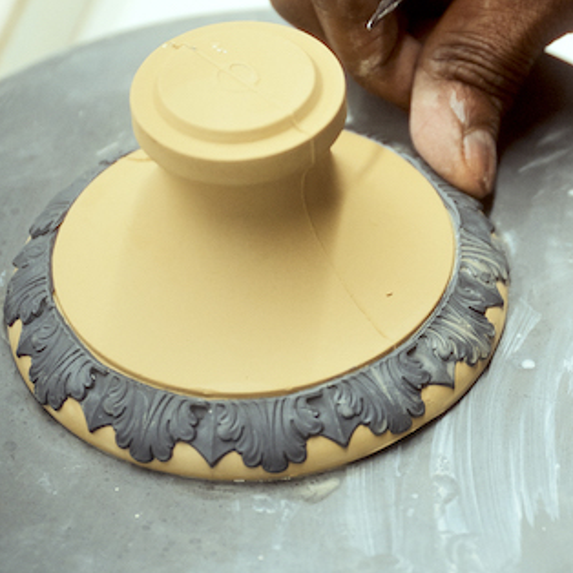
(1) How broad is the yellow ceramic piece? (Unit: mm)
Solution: 100
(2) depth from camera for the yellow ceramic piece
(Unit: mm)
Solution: 317
